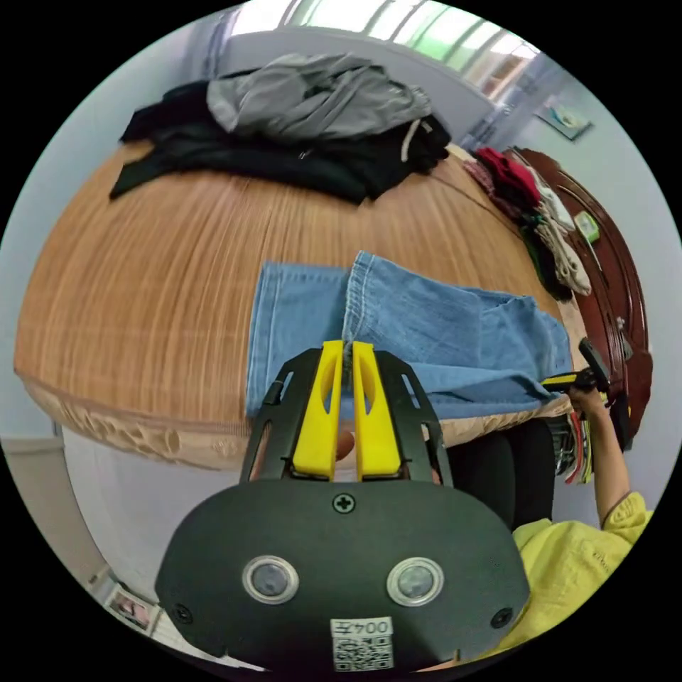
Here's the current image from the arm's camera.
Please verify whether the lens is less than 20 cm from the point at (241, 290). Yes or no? no
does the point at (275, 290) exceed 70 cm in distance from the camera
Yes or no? no
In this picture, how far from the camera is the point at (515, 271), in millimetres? The depth is 649 mm.
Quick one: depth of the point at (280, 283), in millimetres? The camera is 314 mm from the point at (280, 283).
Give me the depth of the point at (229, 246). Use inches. 12.2 in, roughly.
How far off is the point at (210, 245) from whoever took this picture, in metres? Close to 0.299 m.
